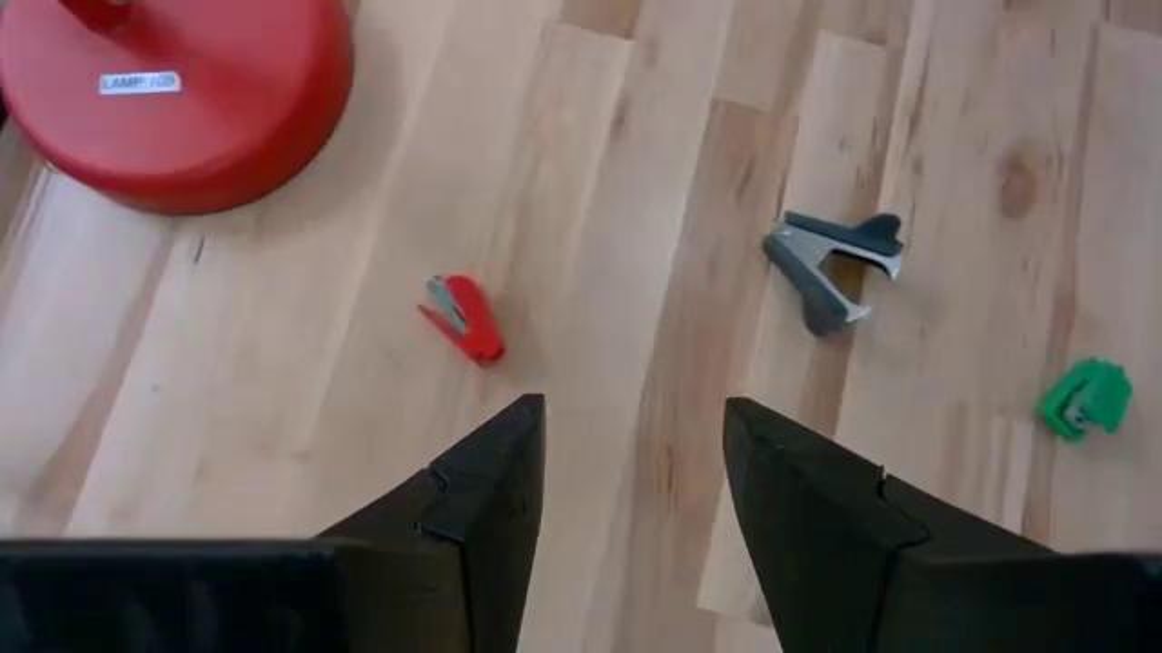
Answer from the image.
Input: Ranking the objects by how close they appear to the image's bottom edge, closest first, does the grey staple remover rank above the green stapler located at (1084, 396)?
A) no
B) yes
Output: A)
Input: Which horizontal direction in the camera image points from the green stapler located at (1084, 396) toward the grey staple remover: right or left?
A) left
B) right
Output: A)
Input: To fix the centring error on the grey staple remover, should the camera be rotated right or left?
A) left
B) right
Output: B)
Input: Does moving the green stapler located at (1084, 396) a short way to the left in the image take it farther from the small red stapler located at (462, 320)?
A) no
B) yes
Output: A)
